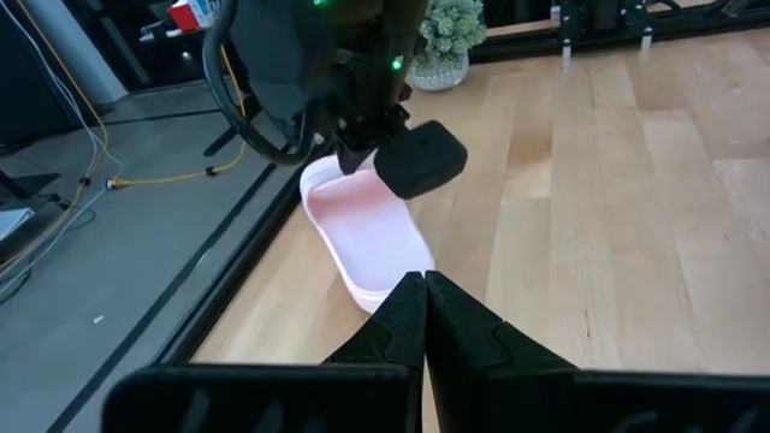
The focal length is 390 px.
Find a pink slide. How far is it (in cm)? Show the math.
Pixel: (359, 215)
Opposite edges: (327, 246), (404, 203)
Size in the image = √((404 − 327)² + (246 − 203)²) = 88 px
Actual size ≈ 8.9 cm
Distance = focal length × actual size / size in the image = 390 × 8.9 / 88 = 39.4 cm
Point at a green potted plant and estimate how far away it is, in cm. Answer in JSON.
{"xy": [452, 29], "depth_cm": 53.2}
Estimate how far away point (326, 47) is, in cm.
19.7
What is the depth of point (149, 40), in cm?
233.5
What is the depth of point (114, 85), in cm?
463.5
